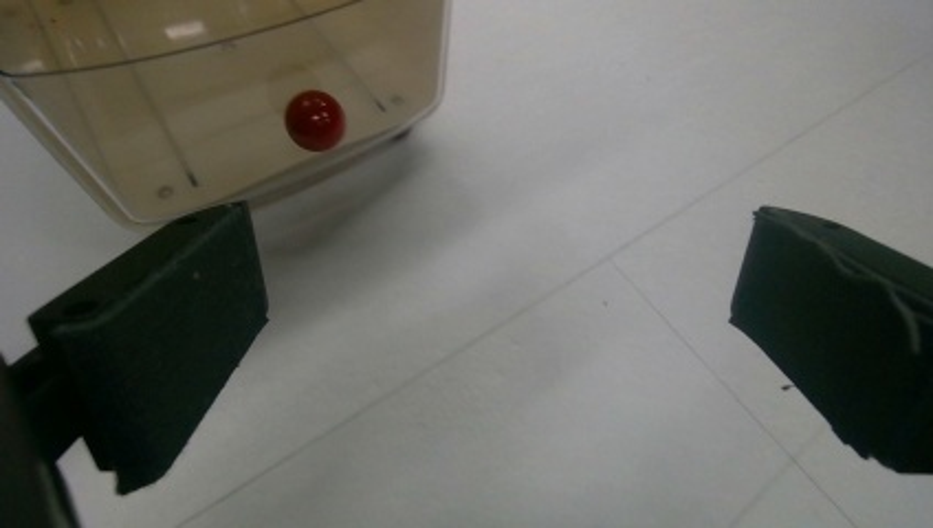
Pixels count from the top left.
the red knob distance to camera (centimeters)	13.6
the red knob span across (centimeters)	1.7
